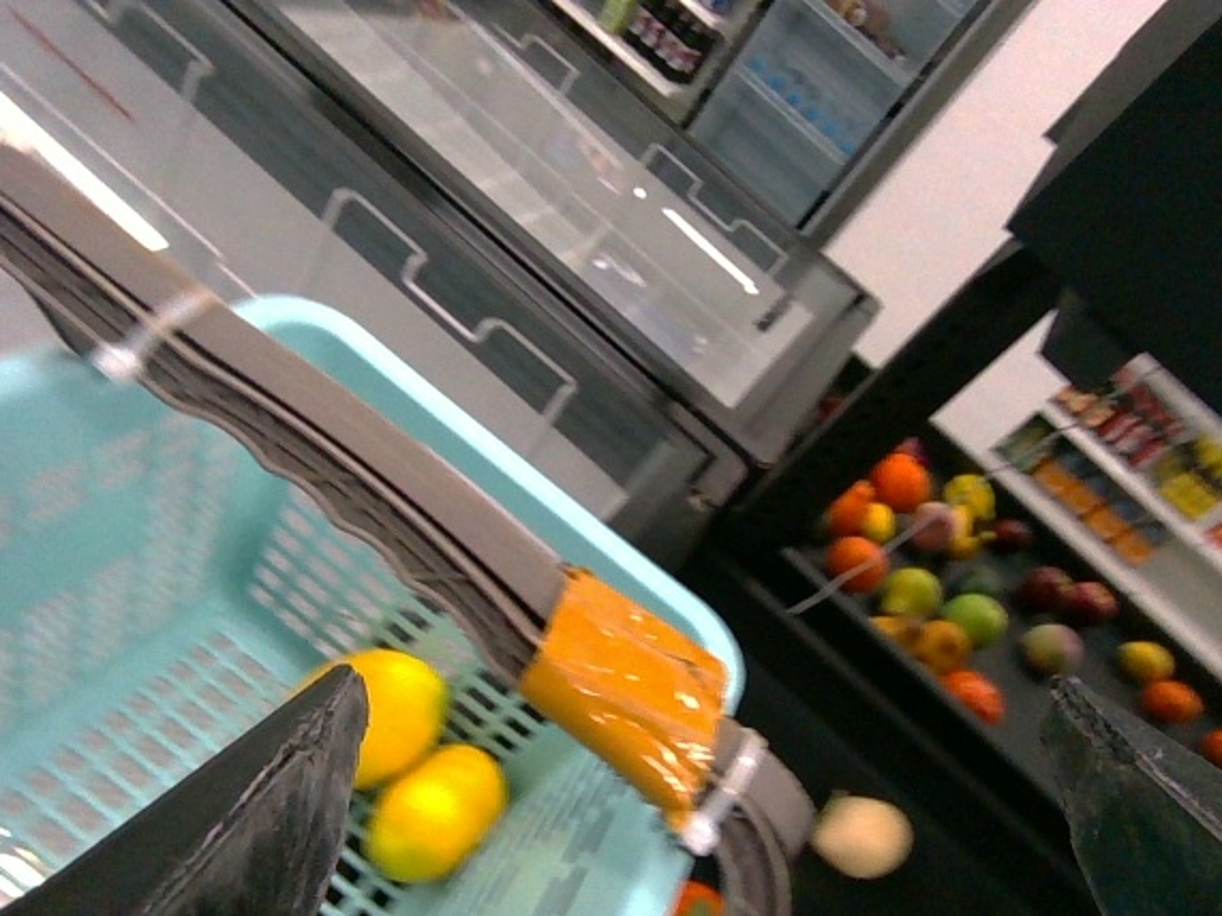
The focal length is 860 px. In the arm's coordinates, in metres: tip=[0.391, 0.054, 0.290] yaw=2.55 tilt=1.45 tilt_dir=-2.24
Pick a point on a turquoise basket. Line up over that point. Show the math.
Turquoise basket: at (75, 557)
Where the gripper would land: below the picture
Error right in the picture ~ -0.110 m
Error up in the picture ~ 0.201 m
Picture right, in the arm's axes = (cos(yaw), sin(yaw)) = (cos(2.55), sin(2.55)) = (-0.830, 0.558)
Picture up, in the arm's axes = (-sin(yaw), cos(yaw)) = (-0.558, -0.830)
Move = error right * picture right + error up * picture up = -0.110 * (-0.830, 0.558) + 0.201 * (-0.558, -0.830) = (-0.021, -0.228) m
Target = tip + move = (0.391, 0.054) + (-0.021, -0.228) = (0.370, -0.174) m
Length of the move = sqrt((-0.021)**2 + (-0.228)**2) = 0.229 m
Lined up already (within 0.02 m)? 0.229 >= 0.02, so no
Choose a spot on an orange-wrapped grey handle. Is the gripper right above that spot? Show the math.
Orange-wrapped grey handle: at (621, 683)
Where the gripper would land: below the picture
Error right in the picture ~ 0.030 m
Error up in the picture ~ 0.063 m
Picture right, in the arm's axes = (cos(yaw), sin(yaw)) = (cos(2.55), sin(2.55)) = (-0.830, 0.558)
Picture up, in the arm's axes = (-sin(yaw), cos(yaw)) = (-0.558, -0.830)
Move = error right * picture right + error up * picture up = 0.030 * (-0.830, 0.558) + 0.063 * (-0.558, -0.830) = (-0.060, -0.036) m
Target = tip + move = (0.391, 0.054) + (-0.060, -0.036) = (0.331, 0.018) m
Length of the move = sqrt((-0.060)**2 + (-0.036)**2) = 0.070 m
Lined up (within 0.02 m)? 0.070 >= 0.02, so no
